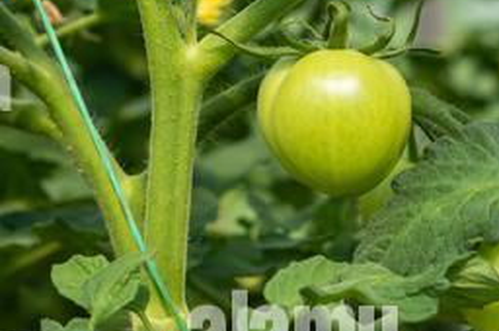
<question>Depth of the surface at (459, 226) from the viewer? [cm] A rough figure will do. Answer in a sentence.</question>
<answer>The distance from the camera to the surface at (459, 226) is 98 centimeters.</answer>
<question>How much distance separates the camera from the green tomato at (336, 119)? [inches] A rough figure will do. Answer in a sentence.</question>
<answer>Relative to the camera, the green tomato at (336, 119) sits at a depth of 38 inches.</answer>
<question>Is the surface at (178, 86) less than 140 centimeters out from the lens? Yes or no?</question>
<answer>Yes.</answer>
